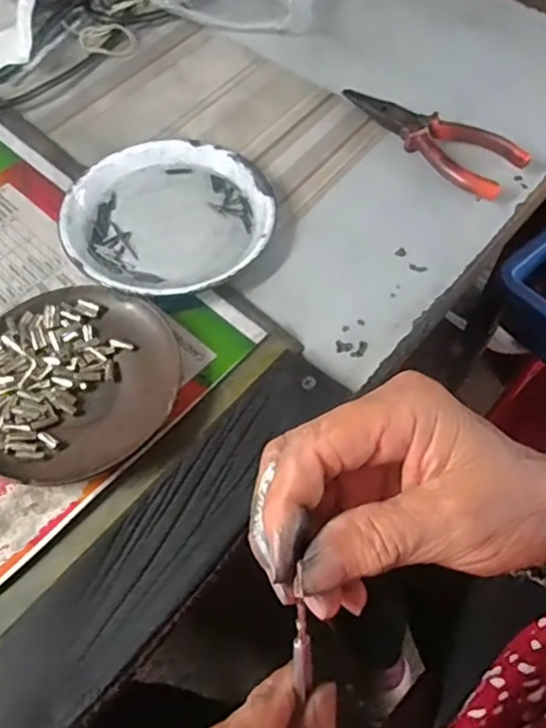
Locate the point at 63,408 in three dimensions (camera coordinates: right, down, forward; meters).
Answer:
(-0.111, 0.023, 0.323)

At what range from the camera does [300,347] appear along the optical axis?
0.35 meters

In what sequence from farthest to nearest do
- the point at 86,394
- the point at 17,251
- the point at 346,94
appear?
the point at 346,94
the point at 17,251
the point at 86,394

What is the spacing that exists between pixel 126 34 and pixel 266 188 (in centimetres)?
22.1

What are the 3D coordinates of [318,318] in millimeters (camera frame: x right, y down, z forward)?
(28, -28, 362)

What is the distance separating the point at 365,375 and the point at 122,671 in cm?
19.0

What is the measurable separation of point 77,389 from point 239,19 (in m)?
0.36

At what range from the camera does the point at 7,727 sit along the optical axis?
25.5 centimetres

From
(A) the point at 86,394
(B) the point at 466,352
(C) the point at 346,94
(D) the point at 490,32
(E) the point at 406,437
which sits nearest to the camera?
(E) the point at 406,437

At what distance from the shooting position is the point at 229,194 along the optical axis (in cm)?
40.8

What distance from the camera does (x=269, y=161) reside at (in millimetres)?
428

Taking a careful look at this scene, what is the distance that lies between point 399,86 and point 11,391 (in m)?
0.37

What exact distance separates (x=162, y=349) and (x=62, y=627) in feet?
0.47

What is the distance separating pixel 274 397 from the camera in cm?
32.5

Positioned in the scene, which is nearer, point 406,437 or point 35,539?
point 406,437

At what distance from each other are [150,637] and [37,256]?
9.52 inches

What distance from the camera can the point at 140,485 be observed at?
0.31 metres

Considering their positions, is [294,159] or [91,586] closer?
[91,586]

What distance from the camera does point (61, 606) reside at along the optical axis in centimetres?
27.5

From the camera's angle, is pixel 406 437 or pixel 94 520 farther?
pixel 94 520

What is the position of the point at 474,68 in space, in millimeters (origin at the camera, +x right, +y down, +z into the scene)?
(172, -253, 484)

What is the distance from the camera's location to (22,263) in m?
0.38

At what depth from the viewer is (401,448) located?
0.20 meters
